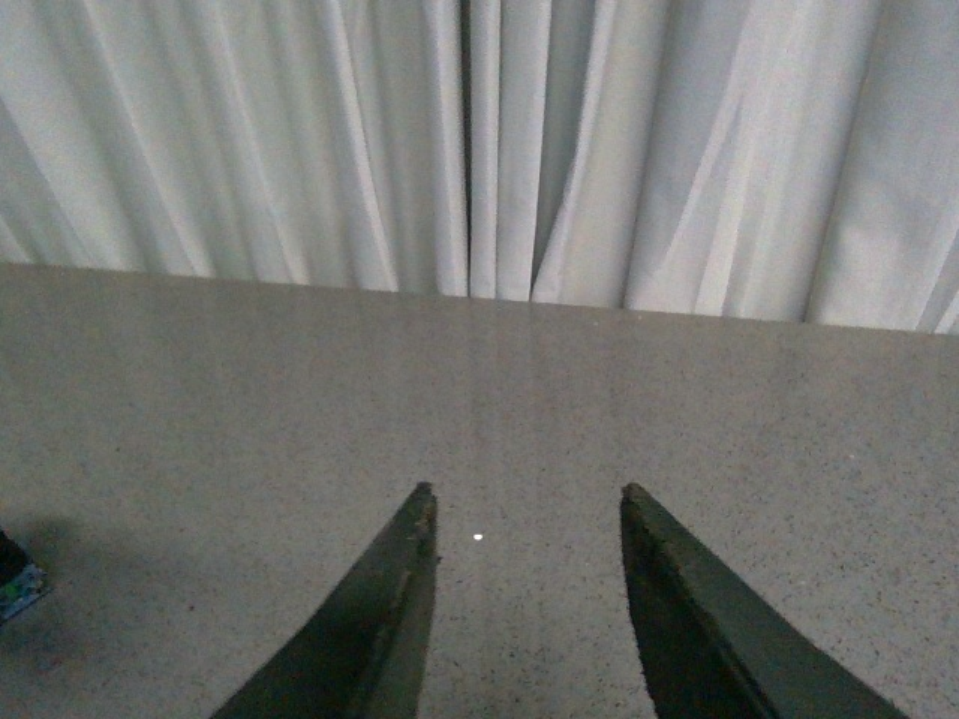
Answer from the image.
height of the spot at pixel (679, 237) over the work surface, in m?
0.093
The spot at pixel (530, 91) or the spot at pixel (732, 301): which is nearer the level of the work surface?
spot at pixel (732, 301)
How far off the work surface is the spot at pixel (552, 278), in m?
0.033
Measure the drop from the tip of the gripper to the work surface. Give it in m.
0.231
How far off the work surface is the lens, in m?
0.303
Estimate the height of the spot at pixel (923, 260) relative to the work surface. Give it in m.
0.087
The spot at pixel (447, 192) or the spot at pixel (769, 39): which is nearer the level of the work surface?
spot at pixel (447, 192)
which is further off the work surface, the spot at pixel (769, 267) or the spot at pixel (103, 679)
spot at pixel (769, 267)
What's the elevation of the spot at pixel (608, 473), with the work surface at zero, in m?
0.000
